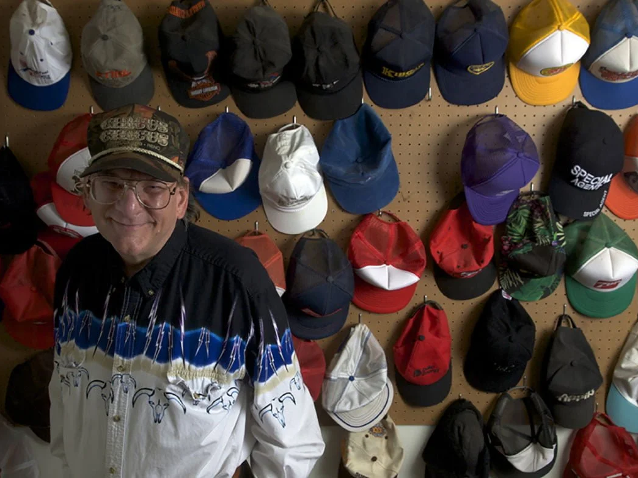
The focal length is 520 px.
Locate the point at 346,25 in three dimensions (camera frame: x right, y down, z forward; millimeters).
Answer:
(87, -685, 1671)

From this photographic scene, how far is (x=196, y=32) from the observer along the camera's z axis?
5.21 ft

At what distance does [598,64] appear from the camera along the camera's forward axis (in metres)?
1.77

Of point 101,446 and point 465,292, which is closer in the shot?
point 101,446

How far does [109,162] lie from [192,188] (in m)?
0.88

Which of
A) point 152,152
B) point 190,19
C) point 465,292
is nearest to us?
point 152,152

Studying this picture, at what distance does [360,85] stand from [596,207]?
3.03 feet

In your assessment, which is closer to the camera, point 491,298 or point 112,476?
point 112,476

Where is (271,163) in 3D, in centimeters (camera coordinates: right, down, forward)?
(-16, -25, 169)

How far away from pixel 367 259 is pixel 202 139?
695 millimetres

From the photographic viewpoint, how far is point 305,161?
5.57 ft

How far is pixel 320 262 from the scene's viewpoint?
1.78m

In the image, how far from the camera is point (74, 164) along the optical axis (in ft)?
5.40

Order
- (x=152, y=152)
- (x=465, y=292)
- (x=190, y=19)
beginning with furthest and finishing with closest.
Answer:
(x=465, y=292) > (x=190, y=19) > (x=152, y=152)

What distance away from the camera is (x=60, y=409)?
43.0 inches

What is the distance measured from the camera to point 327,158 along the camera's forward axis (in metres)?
1.75

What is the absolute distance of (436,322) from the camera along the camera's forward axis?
6.26 ft

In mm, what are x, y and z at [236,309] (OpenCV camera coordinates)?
(-154, 132, 961)

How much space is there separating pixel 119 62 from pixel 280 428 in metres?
1.24

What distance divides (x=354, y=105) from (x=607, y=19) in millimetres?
862

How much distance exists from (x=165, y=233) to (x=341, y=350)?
3.68ft

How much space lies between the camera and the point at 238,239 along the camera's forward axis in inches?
71.3
